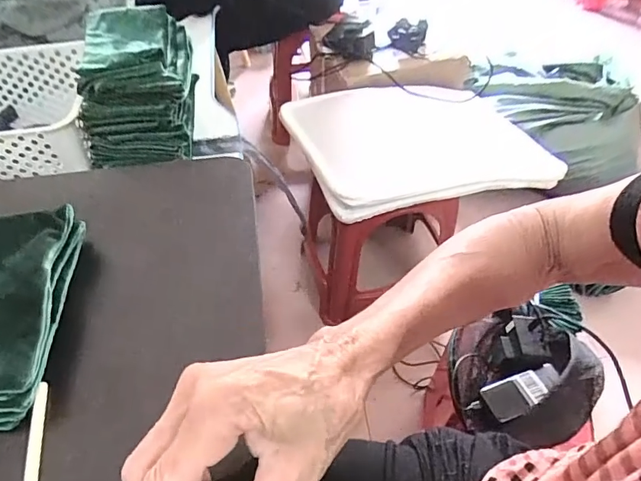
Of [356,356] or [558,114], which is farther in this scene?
[558,114]

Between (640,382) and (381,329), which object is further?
(640,382)

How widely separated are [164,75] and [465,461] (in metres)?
0.514

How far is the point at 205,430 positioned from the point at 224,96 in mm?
1494

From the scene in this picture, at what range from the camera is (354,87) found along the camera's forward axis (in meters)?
1.155

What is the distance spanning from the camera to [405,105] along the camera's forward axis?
4.285 feet

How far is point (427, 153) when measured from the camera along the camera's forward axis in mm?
1484

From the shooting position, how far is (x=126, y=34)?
0.578 metres

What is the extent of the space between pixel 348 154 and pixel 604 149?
0.736m

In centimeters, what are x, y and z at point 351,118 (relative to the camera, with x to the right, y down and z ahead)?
(7.6, -31.6, 123.9)

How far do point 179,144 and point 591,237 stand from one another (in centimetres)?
44.2

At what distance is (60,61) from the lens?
0.656m

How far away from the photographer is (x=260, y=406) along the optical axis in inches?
7.40

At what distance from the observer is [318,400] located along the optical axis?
0.200 m

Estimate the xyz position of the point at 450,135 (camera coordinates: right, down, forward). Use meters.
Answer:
(0.398, -0.319, 1.481)

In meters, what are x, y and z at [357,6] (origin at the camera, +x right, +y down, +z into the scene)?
(0.130, -0.860, 1.775)

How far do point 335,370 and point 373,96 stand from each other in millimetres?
1085

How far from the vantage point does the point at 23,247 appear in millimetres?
351

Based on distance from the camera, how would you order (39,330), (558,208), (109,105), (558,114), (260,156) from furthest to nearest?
(558,114), (260,156), (109,105), (558,208), (39,330)

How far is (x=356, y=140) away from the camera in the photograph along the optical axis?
1318mm

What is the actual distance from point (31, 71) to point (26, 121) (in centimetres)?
7.9

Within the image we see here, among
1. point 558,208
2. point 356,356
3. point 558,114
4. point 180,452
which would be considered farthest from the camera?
point 558,114

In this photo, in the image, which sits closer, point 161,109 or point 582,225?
point 582,225
